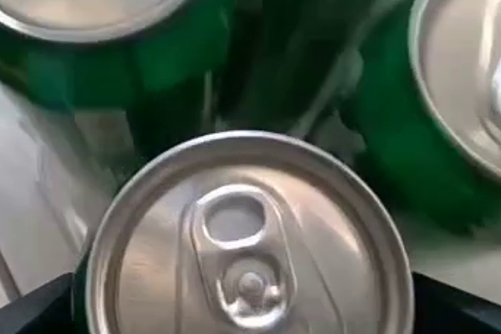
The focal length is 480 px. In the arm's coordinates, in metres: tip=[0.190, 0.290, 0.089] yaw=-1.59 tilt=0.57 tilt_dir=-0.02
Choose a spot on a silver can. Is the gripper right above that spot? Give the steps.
Silver can: at (245, 295)
Spot straight below the gripper: (246, 291)
Gap right in the picture ≈ -0.003 m
Gap up in the picture ≈ -0.002 m
Picture right, in the arm's axes = (cos(yaw), sin(yaw)) = (cos(-1.59), sin(-1.59)) = (-0.019, -1.000)
Picture up, in the arm's axes = (-sin(yaw), cos(yaw)) = (1.000, -0.019)
Move = gap right · picture right + gap up · picture up = -0.003 · (-0.019, -1.000) + (-0.002) · (1.000, -0.019) = (-0.002, 0.003) m
New position = tip + move = (0.190, 0.290) + (-0.002, 0.003) = (0.188, 0.293) m
Length of the move = √((-0.002)² + 0.003²) = 0.004 m
Lined up (within 0.02 m)? 0.004 < 0.02, so yes
